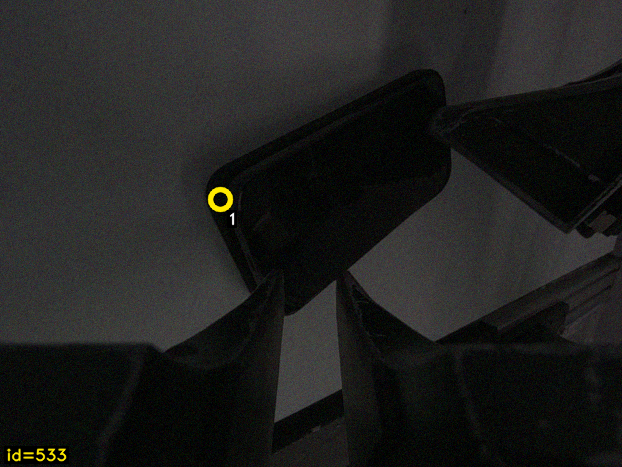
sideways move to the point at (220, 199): 0.038 metres left
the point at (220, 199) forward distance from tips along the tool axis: 0.034 metres
